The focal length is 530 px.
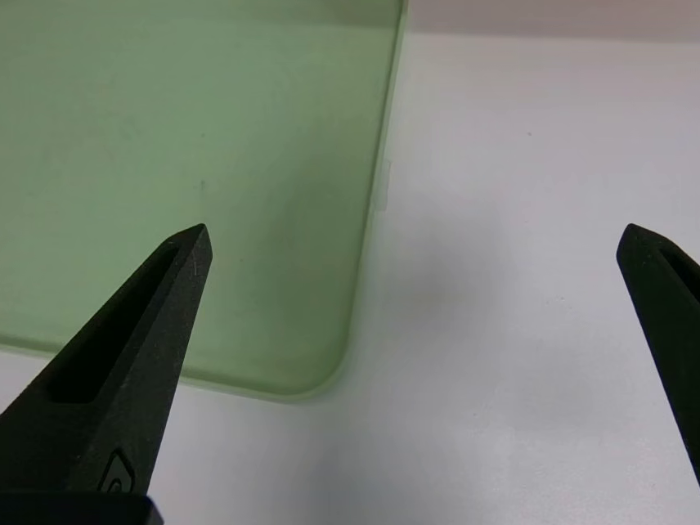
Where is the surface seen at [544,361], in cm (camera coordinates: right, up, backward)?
(10.0, -5.1, -26.9)

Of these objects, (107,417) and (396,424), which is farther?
(396,424)

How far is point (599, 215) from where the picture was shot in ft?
0.92

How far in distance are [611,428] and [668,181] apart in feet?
0.44

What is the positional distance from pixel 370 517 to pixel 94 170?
0.27m

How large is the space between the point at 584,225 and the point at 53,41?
0.37 m

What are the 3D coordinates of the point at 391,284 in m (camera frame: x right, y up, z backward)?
(0.023, -0.012, -0.293)

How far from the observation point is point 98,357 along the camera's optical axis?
8.4cm

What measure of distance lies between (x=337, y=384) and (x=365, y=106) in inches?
6.41

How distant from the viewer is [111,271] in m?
0.32

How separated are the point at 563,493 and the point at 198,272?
0.736 feet

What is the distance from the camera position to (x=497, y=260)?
0.28m

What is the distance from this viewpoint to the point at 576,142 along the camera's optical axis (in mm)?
292

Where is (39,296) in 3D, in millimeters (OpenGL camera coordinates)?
(-189, -21, -327)

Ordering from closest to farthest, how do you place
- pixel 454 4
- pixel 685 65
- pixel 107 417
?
pixel 107 417 < pixel 685 65 < pixel 454 4

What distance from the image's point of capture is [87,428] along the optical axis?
0.226 feet

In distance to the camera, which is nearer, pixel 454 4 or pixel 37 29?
pixel 454 4

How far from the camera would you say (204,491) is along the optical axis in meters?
0.29

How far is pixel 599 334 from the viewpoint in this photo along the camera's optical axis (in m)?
0.27

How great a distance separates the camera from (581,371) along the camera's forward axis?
0.27m

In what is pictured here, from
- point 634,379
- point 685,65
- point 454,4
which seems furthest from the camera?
point 454,4

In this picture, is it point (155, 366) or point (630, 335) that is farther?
point (630, 335)

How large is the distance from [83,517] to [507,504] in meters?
0.24
